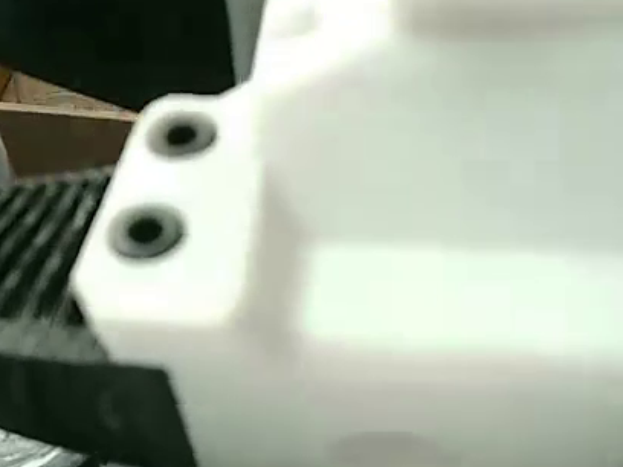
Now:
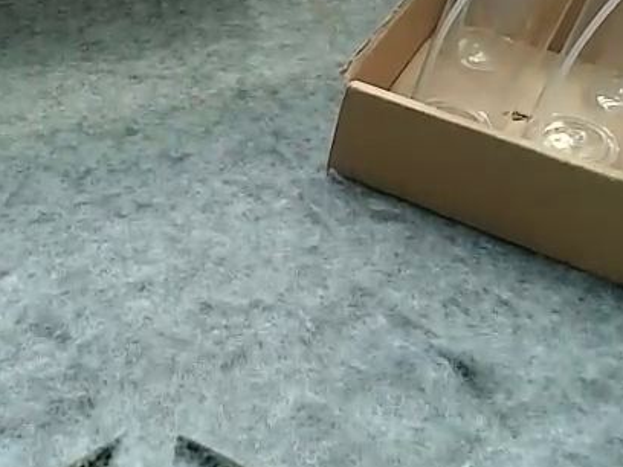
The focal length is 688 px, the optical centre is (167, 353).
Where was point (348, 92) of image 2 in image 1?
out of view
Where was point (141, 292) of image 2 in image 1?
out of view
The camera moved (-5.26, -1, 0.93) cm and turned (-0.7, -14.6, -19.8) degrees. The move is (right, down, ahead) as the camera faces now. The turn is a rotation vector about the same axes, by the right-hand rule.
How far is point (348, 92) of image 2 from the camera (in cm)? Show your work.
In image 1: out of view, so can't triangulate
Estimated depth ≈ 25.2 cm
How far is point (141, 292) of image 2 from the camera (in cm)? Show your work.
In image 1: out of view, so can't triangulate
Estimated depth ≈ 24.3 cm
